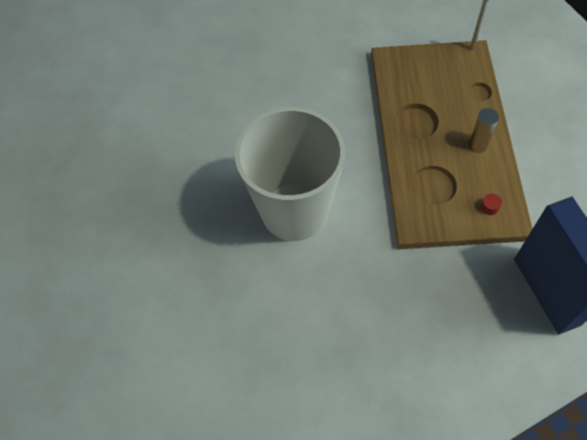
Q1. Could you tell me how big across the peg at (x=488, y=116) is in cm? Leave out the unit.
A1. 1.4

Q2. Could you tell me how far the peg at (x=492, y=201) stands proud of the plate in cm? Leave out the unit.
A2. 0.9

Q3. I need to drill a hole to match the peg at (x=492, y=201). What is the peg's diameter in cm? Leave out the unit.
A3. 1.3

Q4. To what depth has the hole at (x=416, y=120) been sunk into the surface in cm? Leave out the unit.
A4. 0.6

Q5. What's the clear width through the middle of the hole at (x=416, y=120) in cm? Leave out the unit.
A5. 3.2

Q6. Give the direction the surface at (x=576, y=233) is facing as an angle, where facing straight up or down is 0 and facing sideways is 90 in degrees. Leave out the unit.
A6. 0

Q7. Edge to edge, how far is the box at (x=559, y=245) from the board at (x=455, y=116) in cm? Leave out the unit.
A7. 0.8

